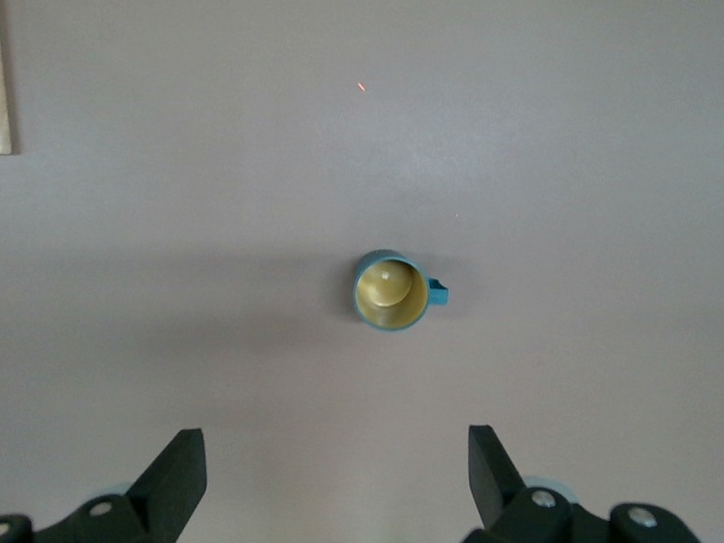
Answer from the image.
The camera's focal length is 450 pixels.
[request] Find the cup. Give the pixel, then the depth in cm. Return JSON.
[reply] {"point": [390, 293], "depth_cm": 57.1}
